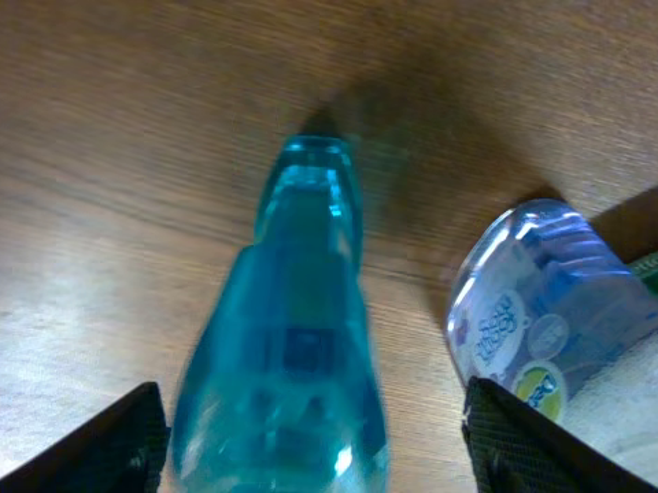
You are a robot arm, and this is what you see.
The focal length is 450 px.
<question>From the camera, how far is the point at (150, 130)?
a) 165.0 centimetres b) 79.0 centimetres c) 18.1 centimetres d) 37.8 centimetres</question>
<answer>c) 18.1 centimetres</answer>
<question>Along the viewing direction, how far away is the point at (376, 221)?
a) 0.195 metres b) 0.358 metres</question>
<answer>a) 0.195 metres</answer>
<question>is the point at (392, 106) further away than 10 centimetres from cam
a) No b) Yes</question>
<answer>b) Yes</answer>
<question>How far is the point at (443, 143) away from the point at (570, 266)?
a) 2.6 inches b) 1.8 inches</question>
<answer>a) 2.6 inches</answer>
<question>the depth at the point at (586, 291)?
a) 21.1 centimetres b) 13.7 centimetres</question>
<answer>b) 13.7 centimetres</answer>
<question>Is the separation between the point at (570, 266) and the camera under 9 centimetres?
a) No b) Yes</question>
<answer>a) No</answer>
